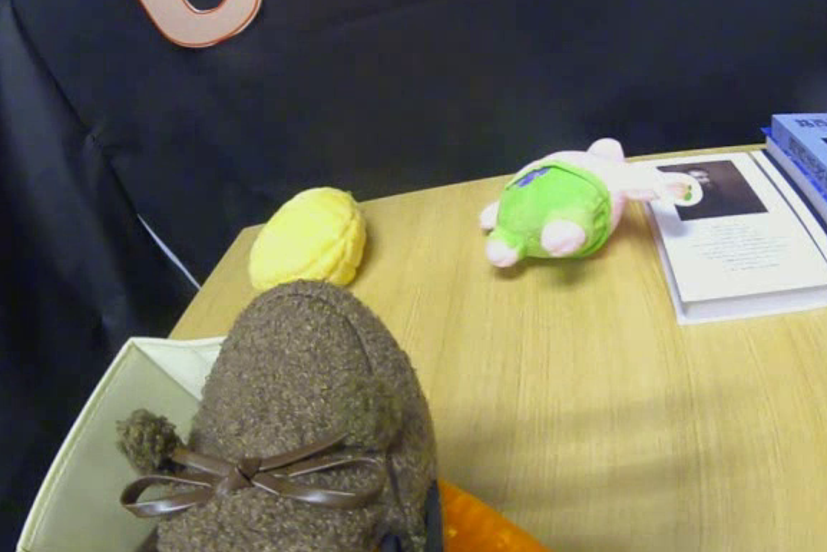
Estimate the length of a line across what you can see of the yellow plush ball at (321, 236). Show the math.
True size ~ 15.2 cm
Opposite edges: (253, 243), (367, 233)
Apparent size = sqrt((367 - 253)**2 + (243 - 233)**2) = 114 px
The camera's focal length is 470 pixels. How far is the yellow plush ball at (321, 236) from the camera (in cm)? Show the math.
Distance = focal length * true size / apparent size = 470 * 15.2 / 114 = 62.7 cm
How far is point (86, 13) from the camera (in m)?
0.634
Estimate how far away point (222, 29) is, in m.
0.668
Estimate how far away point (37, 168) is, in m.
0.752
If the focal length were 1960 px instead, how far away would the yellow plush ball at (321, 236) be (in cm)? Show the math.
Distance = focal length * true size / apparent size = 1960 * 15.2 / 114 = 261.3 cm
